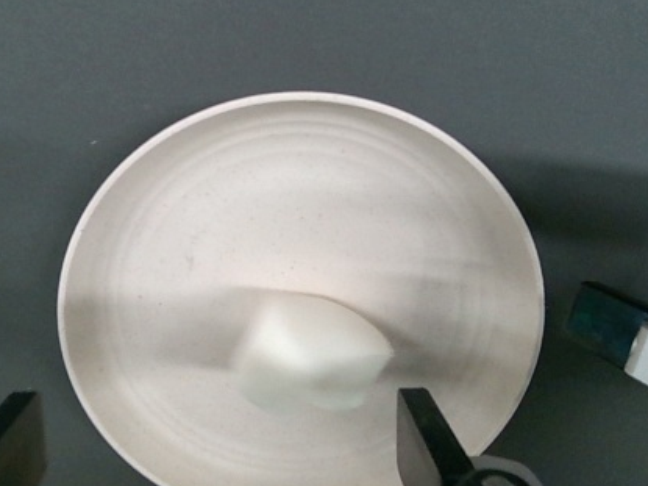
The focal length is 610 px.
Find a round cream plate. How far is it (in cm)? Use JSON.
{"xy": [324, 194], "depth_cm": 25.3}
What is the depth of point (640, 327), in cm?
21.6
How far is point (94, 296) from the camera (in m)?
0.258
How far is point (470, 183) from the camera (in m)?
0.232
